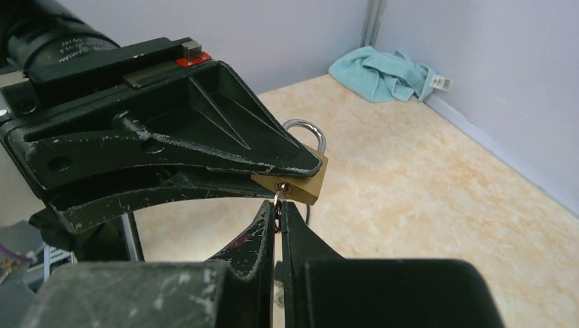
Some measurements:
<question>Quick one: depth of point (502,222)? A rough figure will do. Spell it out.</question>
<answer>Twenty-one inches.</answer>
<question>Check which of point (166,253) and point (121,29) is farther from the camera.</question>
<answer>Point (121,29).</answer>
<question>What distance is point (531,63) from the camera at? A rough figure will do. Spell it out.</question>
<answer>Twenty-two inches.</answer>
<question>Let me know the depth of point (133,51). A rough figure will do. Spell it out.</question>
<answer>Five inches.</answer>
